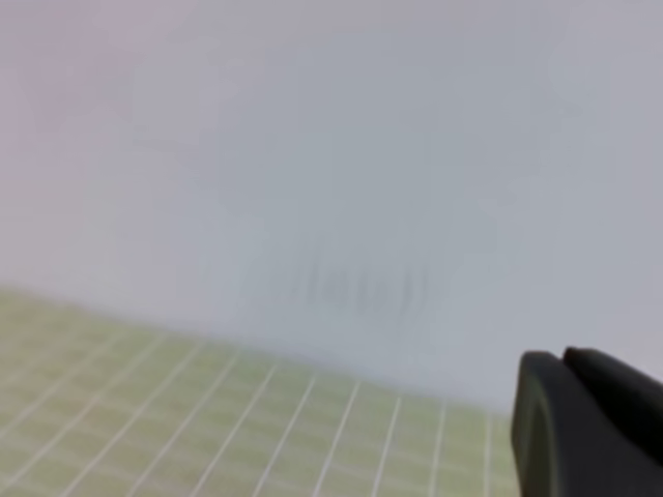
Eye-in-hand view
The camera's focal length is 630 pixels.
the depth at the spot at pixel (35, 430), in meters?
around 0.565 metres
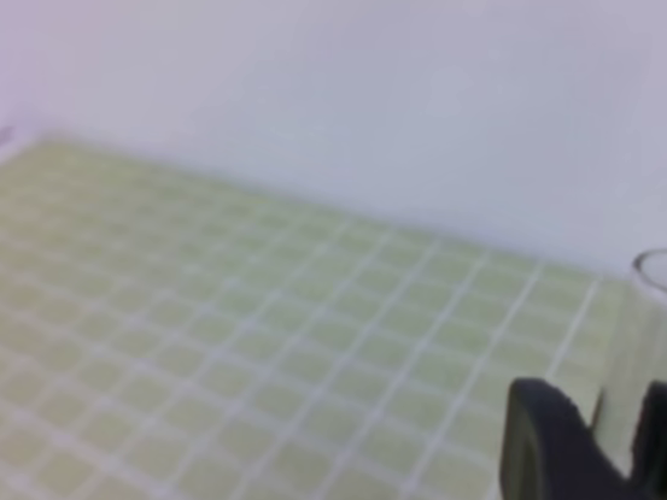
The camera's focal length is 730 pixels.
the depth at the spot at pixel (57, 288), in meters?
around 0.667 metres
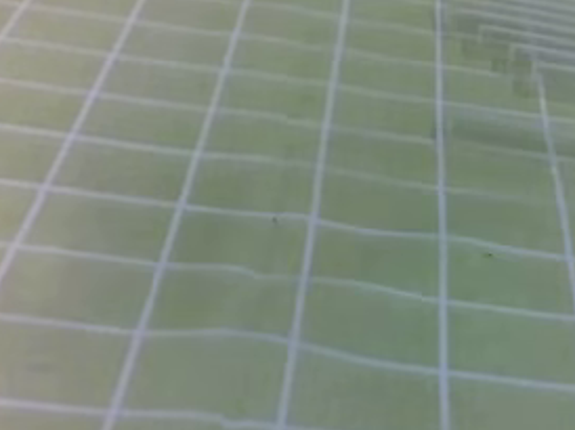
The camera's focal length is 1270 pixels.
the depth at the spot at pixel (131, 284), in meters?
around 0.415 metres
